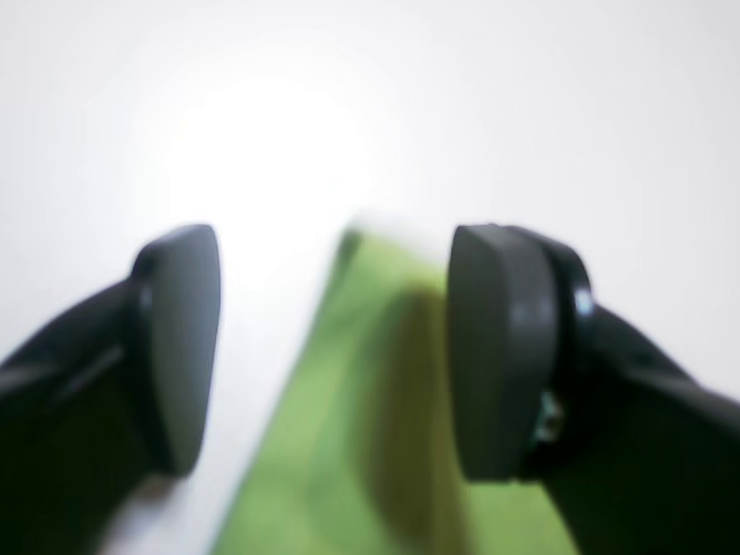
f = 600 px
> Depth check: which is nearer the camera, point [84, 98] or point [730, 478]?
point [730, 478]
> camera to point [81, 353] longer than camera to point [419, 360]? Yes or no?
no
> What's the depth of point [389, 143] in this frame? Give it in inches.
6.3in
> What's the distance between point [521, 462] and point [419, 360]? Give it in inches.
2.2in
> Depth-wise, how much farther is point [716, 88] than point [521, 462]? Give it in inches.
4.0in
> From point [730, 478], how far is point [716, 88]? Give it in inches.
6.7in
